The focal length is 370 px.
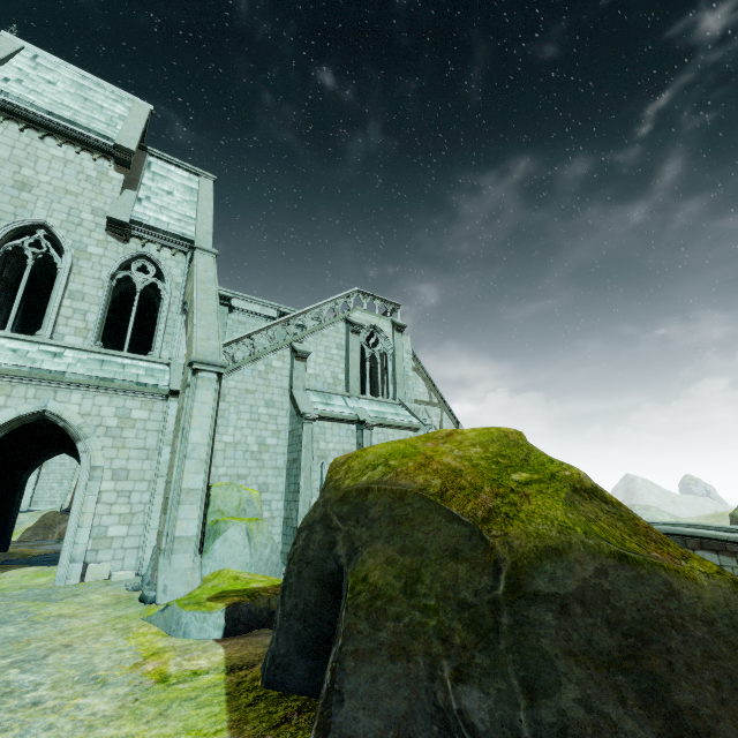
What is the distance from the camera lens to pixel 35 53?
1614 centimetres

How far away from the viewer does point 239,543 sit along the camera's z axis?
32.0ft

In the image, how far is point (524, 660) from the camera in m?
2.75

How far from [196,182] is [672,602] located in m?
22.9

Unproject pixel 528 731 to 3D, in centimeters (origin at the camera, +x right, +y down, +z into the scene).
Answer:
(108, 245, 249)

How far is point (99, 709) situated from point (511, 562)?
4.75 m

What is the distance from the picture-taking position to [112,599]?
8.61m

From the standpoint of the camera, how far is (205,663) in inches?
203

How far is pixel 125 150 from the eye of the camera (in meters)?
14.8

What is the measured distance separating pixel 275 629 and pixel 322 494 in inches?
68.8

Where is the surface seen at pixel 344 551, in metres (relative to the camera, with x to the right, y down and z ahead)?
(-0.31, 2.32, 4.68)

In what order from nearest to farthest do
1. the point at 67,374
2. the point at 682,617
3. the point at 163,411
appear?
1. the point at 682,617
2. the point at 67,374
3. the point at 163,411

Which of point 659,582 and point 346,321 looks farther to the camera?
point 346,321

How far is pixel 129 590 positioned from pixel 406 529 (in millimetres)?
9009

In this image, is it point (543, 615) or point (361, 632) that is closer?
point (543, 615)

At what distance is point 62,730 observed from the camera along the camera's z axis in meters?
3.69

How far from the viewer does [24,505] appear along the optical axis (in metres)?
36.0

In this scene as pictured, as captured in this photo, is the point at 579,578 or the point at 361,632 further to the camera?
the point at 361,632

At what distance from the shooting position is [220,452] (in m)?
15.0

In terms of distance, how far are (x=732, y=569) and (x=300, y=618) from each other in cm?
1602

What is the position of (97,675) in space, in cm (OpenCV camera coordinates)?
(-357, 403, 485)

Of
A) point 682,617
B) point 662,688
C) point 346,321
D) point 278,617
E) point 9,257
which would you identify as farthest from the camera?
point 346,321

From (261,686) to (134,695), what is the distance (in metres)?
1.45
